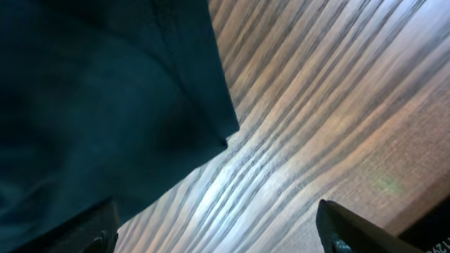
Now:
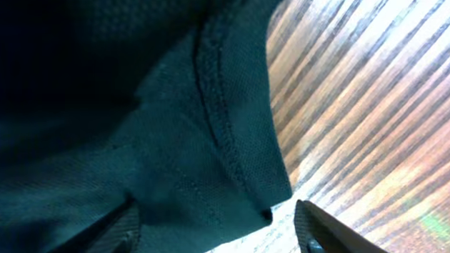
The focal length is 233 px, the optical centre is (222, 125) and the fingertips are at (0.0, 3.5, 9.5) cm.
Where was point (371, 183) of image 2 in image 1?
[311, 130]
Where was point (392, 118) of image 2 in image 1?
[317, 76]
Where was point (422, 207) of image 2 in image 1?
[357, 155]
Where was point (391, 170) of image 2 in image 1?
[325, 120]
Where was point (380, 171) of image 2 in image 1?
[316, 120]
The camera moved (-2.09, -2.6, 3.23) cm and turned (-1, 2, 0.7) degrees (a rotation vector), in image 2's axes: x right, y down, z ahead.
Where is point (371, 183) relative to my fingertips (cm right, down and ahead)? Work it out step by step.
In image 1: (311, 130)
Lens distortion: small
Corrected for the turn = (311, 130) rotated by (1, -2, -0.7) degrees = (302, 125)
Shift in x = 302 - 371 = -69 px
Pixels from centre = 302 - 222 = 80 px
Depth = (focal length · move right - pixels from centre · move ahead) / shift = (233 · (-2.09) - 80 · 3.23) / (-69) = (-486.97 - 258.4) / (-69) = -745.37 / (-69) = 10.8 cm
Right of the camera = (x - centre x) · depth / focal length = (371 - 222) · 10.8 / 233 = 6.9 cm
Down from the camera = (y - centre y) · depth / focal length = (183 - 125) · 10.8 / 233 = 2.7 cm
Offset = (right, down, depth) - fingertips = (6.9, 2.7, 10.8) - (0.0, 3.5, 9.5) = (6.9, -0.8, 1.3) cm
Between the fingers? no
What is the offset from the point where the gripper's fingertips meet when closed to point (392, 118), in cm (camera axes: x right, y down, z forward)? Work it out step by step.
In image 1: (317, 76)
Lens distortion: small
Corrected for the turn = (317, 76) rotated by (1, -2, -0.7) degrees = (307, 71)
Shift in x = 307 - 392 = -85 px
Pixels from centre = 307 - 222 = 85 px
Depth = (focal length · move right - pixels from centre · move ahead) / shift = (233 · (-2.09) - 85 · 3.23) / (-85) = (-486.97 - 274.55) / (-85) = -761.52 / (-85) = 9.0 cm
Right of the camera = (x - centre x) · depth / focal length = (392 - 222) · 9.0 / 233 = 6.6 cm
Down from the camera = (y - centre y) · depth / focal length = (118 - 125) · 9.0 / 233 = -0.3 cm
Offset = (right, down, depth) - fingertips = (6.6, -0.3, 9.0) - (0.0, 3.5, 9.5) = (6.6, -3.8, -0.5) cm
Between the fingers? no
